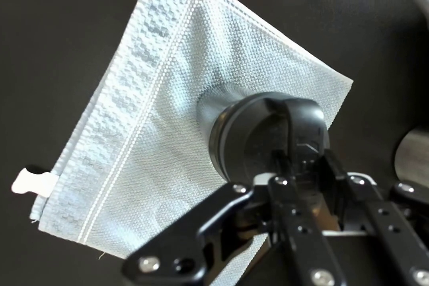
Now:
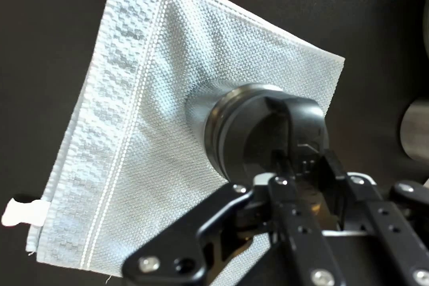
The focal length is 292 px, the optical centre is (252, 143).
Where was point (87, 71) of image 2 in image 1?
[111, 60]
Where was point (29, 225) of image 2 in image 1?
[36, 195]
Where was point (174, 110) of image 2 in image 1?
[187, 107]
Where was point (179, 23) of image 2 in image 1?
[203, 27]
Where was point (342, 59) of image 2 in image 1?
[351, 81]
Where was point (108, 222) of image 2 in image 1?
[109, 203]
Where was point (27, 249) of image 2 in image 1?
[31, 216]
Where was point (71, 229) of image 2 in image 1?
[74, 204]
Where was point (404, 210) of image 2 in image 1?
on the gripper
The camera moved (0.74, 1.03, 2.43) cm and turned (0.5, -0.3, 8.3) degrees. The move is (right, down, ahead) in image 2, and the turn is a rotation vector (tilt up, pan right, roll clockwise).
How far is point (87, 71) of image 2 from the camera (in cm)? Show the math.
Match in image 1: (111, 60)
Lens distortion: small
Corrected for the turn = (111, 60) rotated by (-0.5, 0.3, -8.3) degrees = (103, 84)
Shift in x = 103 - 87 = 16 px
Pixels from centre = 103 - 252 = -149 px
Depth = (focal length * move right - pixels from centre * move ahead) / shift = (292 * 0.74 - (-149) * 2.43) / 16 = (216.08 - (-362.07)) / 16 = 578.15 / 16 = 36.1 cm
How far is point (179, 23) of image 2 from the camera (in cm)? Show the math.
Match in image 1: (203, 27)
Lens distortion: small
Corrected for the turn = (203, 27) rotated by (-0.5, 0.3, -8.3) degrees = (189, 38)
Shift in y = 38 - 23 = 15 px
Pixels from centre = 38 - 143 = -105 px
Depth = (focal length * move down - pixels from centre * move ahead) / shift = (292 * 1.03 - (-105) * 2.43) / 15 = (300.76 - (-255.15)) / 15 = 555.91 / 15 = 37.1 cm
